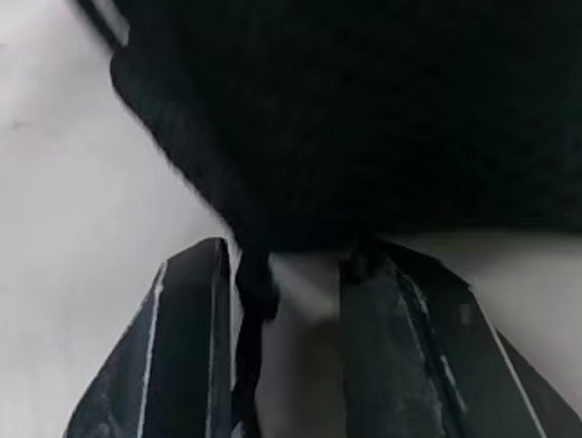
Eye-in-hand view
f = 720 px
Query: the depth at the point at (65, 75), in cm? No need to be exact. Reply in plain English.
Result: The point at (65, 75) appears at a camera distance of 13 cm.
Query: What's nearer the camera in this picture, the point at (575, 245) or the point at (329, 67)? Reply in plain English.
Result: Of the point at (329, 67) and the point at (575, 245), the one nearer the lens is the point at (329, 67).
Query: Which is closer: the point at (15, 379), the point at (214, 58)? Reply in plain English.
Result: Of the point at (15, 379) and the point at (214, 58), the lower depth value goes to the point at (214, 58).
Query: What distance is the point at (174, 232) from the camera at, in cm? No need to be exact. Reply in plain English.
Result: The range from the camera to the point at (174, 232) is 11 cm.
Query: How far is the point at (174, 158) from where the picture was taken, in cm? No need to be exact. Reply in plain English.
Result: In this image, the depth of the point at (174, 158) is roughly 10 cm.
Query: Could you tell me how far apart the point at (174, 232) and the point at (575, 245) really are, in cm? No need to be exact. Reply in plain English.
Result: In the real scene, the point at (174, 232) and the point at (575, 245) are separated by 6 cm, point to point.
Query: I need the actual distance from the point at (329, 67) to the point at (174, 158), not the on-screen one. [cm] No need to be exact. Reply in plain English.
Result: The real-world distance between the point at (329, 67) and the point at (174, 158) is approximately 3 cm.
